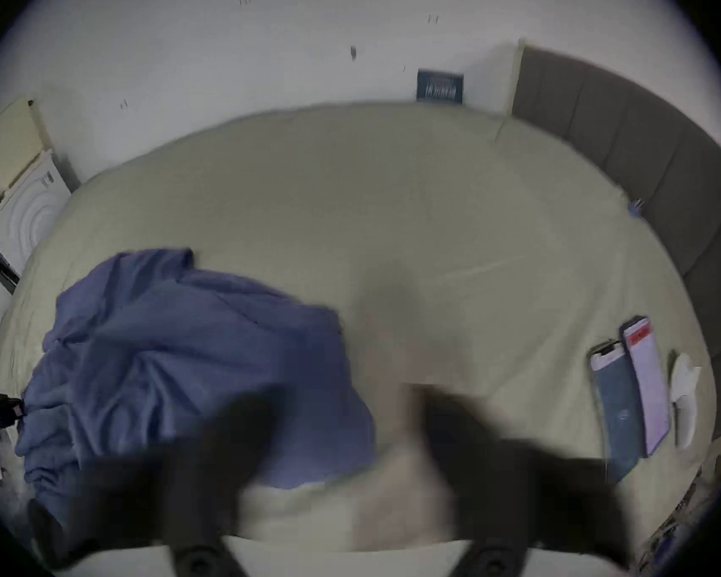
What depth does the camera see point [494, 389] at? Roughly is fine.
about 13 centimetres
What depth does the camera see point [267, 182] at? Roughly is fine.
about 23 centimetres
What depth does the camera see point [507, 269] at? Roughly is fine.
about 16 centimetres
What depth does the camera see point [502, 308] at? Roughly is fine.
about 15 centimetres
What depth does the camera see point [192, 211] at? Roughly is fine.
about 23 centimetres
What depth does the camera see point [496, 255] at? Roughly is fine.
about 17 centimetres
